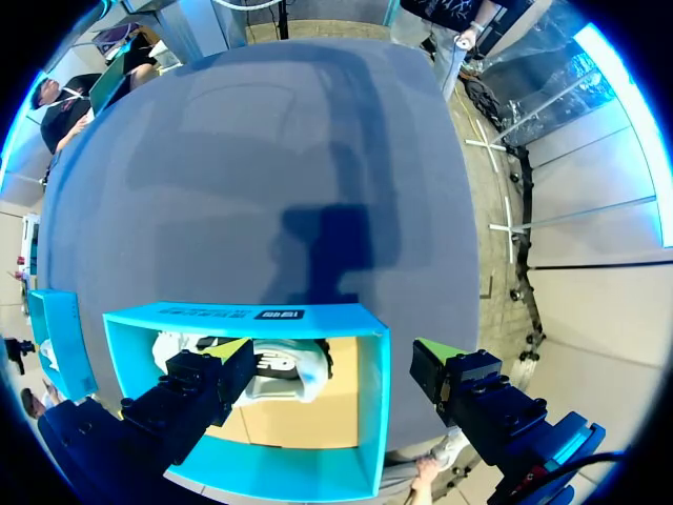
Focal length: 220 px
Checking: how far is the box @ column 372, row 410 from my camera right now? Use millimetres.
Answer:
228 mm
Can you tell me which is farther away, the shoe @ column 281, row 377 or the spot at column 257, row 273?
Answer:
the spot at column 257, row 273
Say whether the spot at column 313, row 283 sits closer to the lens than the spot at column 498, row 322 does.
Answer:
yes
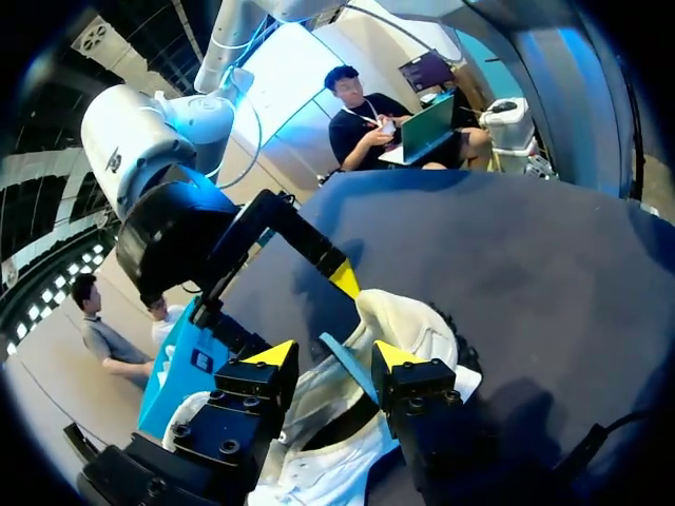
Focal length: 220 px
Checking: how far is the spot at column 422, row 234 from my camera right now? Use millimetres.
Answer:
315 mm
Can you tell me which is farther away, the spot at column 503, row 293 or the spot at column 287, row 327?
Answer:
the spot at column 287, row 327
Say whether the spot at column 328, row 371 sits closer to the lens than the spot at column 406, row 382 does.
Answer:
no
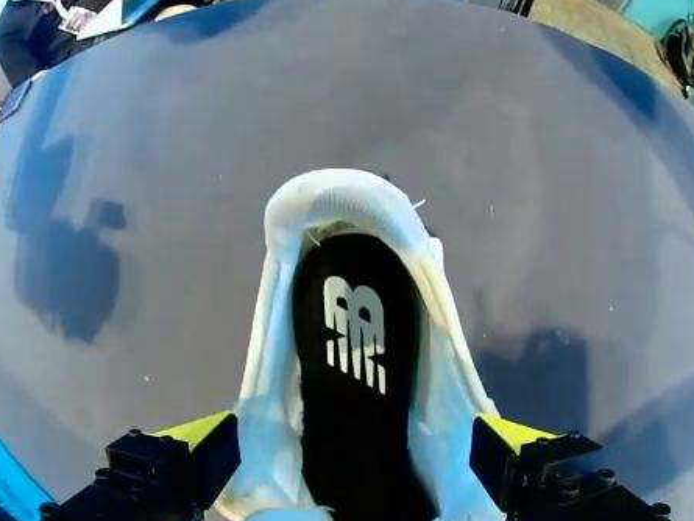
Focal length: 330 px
Checking: how far is the spot at column 283, row 136 from my camera right now? Use millimetres.
Answer:
232 mm
Can you tell me which is farther away, the spot at column 546, row 223 or the spot at column 485, row 429?
Answer:
the spot at column 546, row 223
Say whether the spot at column 209, row 340 sits closer to the lens than the spot at column 134, row 172 does.
Answer:
yes
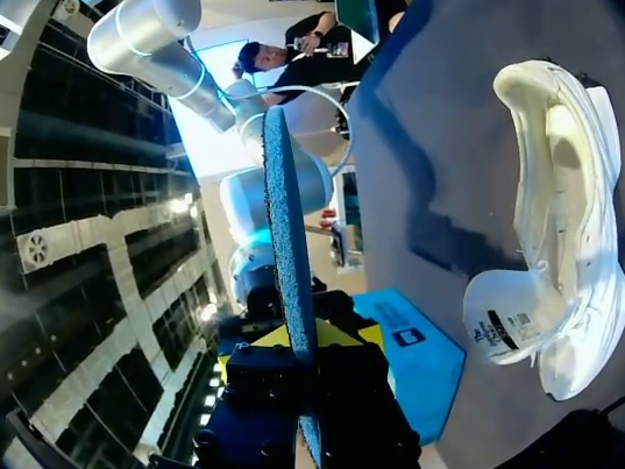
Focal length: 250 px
Checking: how far is the spot at column 327, row 241 from my camera right now? Use millimetres.
Answer:
2443 mm
Can you tell me which is farther away, the spot at column 113, row 160 or the spot at column 189, row 374?
Answer:
the spot at column 189, row 374
Say whether the spot at column 198, row 307 sits closer to the lens than the spot at column 114, row 108 does.
Answer:
no
